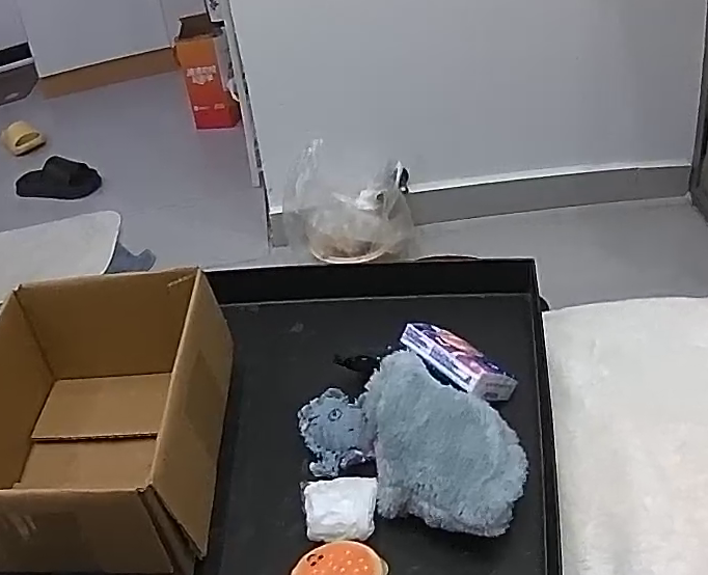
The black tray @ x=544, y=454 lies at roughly 461 millimeters from the camera.
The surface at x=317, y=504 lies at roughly 430 millimeters from the camera.
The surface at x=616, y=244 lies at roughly 1458 millimeters from the camera.
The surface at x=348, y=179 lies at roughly 1367 millimeters from the camera.
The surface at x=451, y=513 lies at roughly 407 millimeters from the camera.
